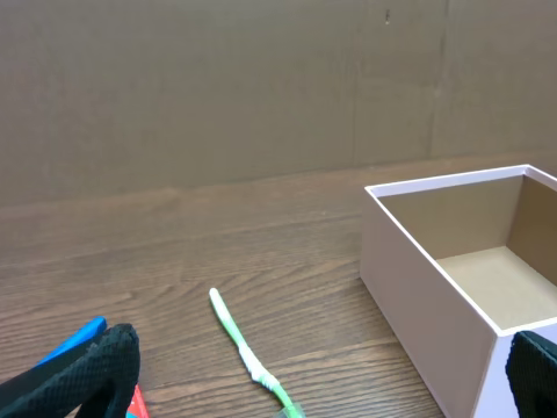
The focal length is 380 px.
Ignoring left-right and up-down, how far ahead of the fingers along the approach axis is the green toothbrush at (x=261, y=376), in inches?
Approx. 4.9 in.
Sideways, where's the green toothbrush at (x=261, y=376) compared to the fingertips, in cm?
That's 4.7 cm left.
